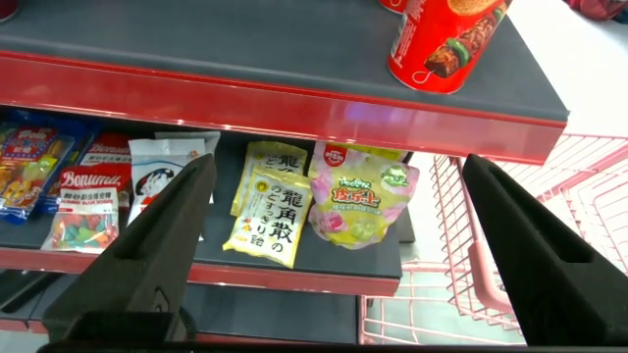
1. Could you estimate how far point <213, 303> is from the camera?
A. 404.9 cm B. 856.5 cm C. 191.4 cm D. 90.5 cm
D. 90.5 cm
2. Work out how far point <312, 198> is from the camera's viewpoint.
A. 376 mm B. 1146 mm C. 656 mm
C. 656 mm
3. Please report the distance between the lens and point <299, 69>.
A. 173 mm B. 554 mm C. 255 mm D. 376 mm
C. 255 mm
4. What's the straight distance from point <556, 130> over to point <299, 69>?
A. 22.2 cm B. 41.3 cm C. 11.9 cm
A. 22.2 cm
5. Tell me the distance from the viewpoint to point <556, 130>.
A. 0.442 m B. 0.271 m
B. 0.271 m
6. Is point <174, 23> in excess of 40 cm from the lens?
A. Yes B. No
B. No
